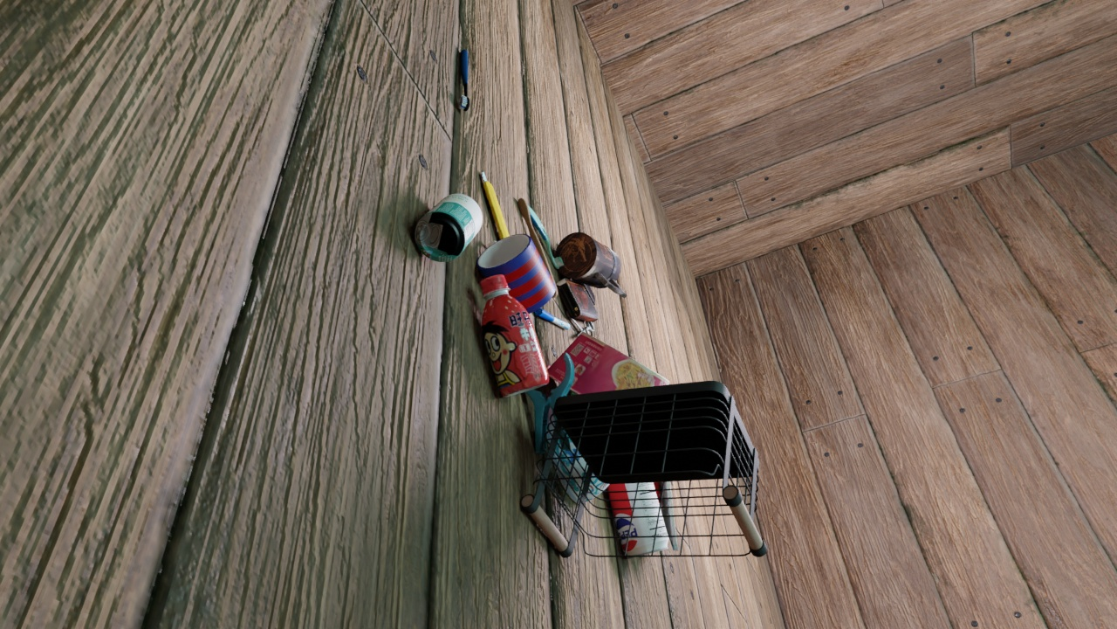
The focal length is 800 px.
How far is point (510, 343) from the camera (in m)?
0.895
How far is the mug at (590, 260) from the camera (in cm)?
139.1
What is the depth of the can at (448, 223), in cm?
87.1
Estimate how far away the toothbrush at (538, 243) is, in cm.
126.4
